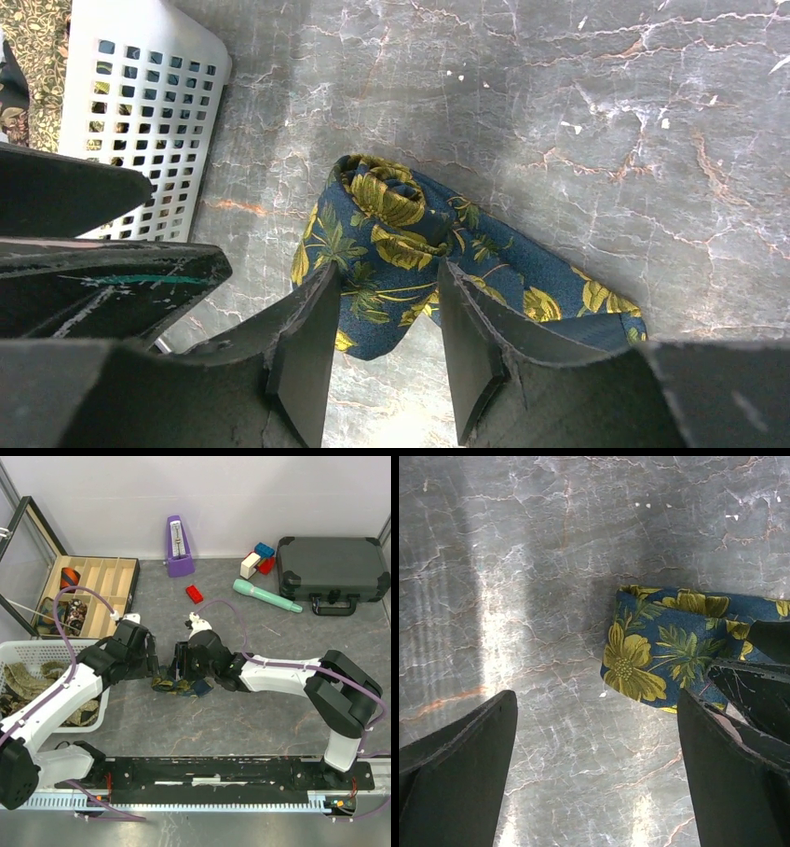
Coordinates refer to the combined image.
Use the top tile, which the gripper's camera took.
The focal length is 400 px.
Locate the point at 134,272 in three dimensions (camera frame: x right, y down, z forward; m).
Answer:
(-0.072, 0.013, 0.111)

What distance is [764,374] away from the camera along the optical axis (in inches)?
1.27

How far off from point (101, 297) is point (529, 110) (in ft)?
0.569

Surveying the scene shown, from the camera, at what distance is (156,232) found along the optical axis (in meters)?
0.284

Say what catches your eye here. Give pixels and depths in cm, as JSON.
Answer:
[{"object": "small coil", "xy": [387, 198], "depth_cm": 15.4}]

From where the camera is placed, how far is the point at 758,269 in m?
0.144

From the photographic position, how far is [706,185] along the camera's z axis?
150 millimetres

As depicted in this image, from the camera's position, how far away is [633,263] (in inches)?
6.47

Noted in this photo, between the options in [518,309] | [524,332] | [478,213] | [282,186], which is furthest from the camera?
[282,186]

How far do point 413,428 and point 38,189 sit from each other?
0.685ft

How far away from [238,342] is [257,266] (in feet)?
0.728

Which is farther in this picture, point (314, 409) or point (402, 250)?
point (402, 250)

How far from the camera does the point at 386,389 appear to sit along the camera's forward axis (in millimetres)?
236

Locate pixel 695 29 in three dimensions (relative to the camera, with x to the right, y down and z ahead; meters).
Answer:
(0.112, -0.072, 0.148)

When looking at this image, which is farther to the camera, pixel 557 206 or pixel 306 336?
pixel 557 206

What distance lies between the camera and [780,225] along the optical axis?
0.459ft

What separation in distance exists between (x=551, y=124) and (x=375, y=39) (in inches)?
4.25

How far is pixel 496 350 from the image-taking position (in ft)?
0.234
